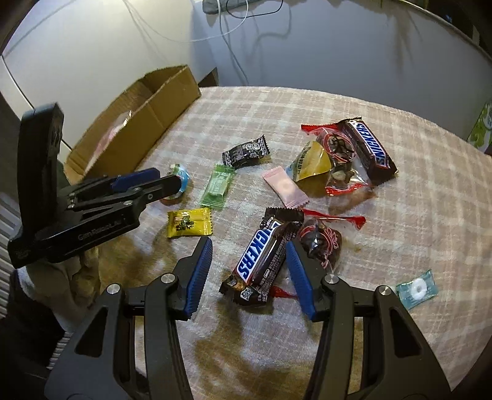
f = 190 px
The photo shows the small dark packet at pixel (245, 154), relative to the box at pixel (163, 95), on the right.
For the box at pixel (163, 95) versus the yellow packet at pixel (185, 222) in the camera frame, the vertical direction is up.
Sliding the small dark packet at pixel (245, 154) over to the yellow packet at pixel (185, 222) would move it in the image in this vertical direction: down.
